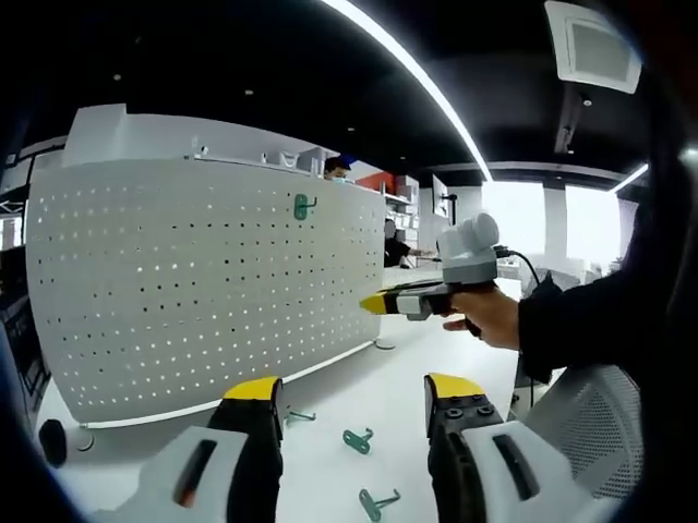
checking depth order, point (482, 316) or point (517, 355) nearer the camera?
point (482, 316)
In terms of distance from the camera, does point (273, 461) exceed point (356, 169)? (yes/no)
no
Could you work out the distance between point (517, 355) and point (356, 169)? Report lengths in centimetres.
436.7
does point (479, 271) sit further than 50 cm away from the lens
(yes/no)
no
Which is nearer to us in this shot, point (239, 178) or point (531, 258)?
point (239, 178)
